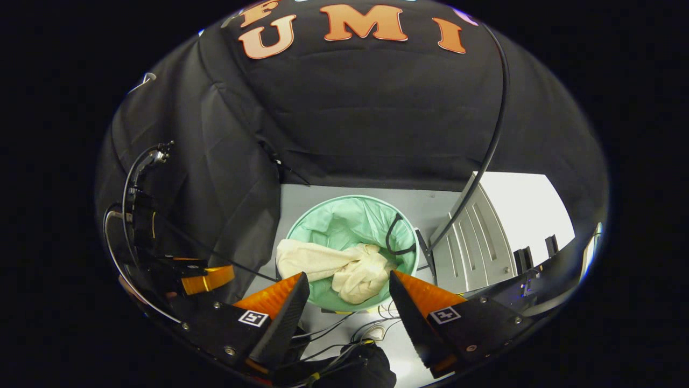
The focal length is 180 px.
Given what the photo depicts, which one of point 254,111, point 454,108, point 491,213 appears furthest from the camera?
point 254,111

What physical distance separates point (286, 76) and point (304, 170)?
2.008 feet

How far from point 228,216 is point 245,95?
2.476ft

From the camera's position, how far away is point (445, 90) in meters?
0.535

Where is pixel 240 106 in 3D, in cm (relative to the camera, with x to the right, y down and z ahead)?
(-57.7, -56.9, 68.4)

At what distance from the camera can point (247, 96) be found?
66.5 centimetres

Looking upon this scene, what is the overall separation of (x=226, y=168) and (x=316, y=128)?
0.525 metres

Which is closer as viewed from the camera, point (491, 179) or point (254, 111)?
point (491, 179)

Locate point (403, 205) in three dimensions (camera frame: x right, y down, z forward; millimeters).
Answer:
(305, 40, 856)

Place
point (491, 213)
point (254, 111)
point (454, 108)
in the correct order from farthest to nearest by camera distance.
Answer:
point (254, 111) > point (454, 108) > point (491, 213)

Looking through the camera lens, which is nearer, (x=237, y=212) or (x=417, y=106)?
(x=417, y=106)

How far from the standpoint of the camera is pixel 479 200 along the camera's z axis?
417mm

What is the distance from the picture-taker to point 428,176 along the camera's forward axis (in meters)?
0.907

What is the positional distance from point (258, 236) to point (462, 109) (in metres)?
1.349

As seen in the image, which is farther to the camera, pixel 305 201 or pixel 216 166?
pixel 305 201

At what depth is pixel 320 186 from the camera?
97.7 cm

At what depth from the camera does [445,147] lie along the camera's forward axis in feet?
2.470

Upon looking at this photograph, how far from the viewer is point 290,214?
0.909 metres

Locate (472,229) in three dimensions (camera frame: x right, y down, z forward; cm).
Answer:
(41.9, 11.6, 44.5)

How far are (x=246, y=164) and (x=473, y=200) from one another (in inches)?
41.75

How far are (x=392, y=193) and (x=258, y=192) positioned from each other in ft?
2.467

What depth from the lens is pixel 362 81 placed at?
586 millimetres

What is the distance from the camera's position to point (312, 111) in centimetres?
73.4
